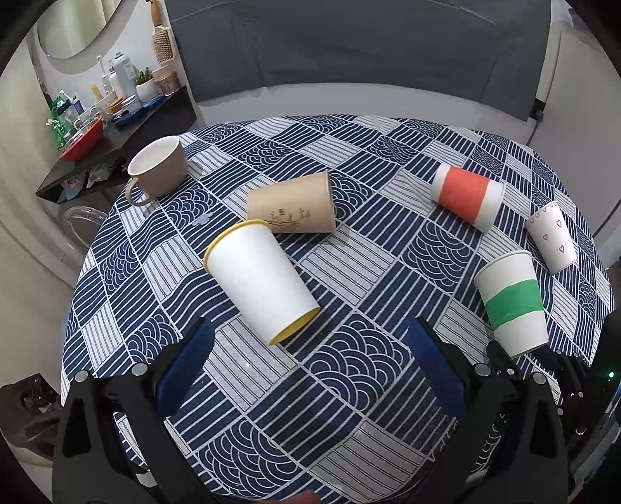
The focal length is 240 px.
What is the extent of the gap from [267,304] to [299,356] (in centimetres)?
6.4

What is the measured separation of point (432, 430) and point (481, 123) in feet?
2.88

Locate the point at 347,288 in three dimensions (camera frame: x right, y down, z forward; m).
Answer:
(0.038, 0.035, 0.231)

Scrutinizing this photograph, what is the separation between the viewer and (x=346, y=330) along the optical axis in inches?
8.20

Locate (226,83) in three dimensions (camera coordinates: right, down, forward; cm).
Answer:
(-24.5, -49.8, 54.4)

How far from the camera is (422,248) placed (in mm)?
251

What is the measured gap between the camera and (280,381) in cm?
18.4

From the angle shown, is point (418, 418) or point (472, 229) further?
point (472, 229)

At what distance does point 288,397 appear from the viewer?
0.577ft

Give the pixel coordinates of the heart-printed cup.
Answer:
(550, 239)

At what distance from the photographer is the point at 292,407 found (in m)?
0.17

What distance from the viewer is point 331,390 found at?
179mm

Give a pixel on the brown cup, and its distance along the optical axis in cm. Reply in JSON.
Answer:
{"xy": [291, 204], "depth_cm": 22.5}

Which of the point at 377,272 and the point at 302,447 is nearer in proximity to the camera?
the point at 302,447

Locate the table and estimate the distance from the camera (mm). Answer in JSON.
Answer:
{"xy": [349, 387], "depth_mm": 179}

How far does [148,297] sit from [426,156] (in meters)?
0.46

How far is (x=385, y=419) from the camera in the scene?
0.16 meters

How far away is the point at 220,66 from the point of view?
49.1 cm

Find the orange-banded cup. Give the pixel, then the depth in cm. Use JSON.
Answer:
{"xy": [468, 197], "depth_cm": 22.9}

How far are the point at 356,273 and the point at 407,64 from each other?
62.9 cm
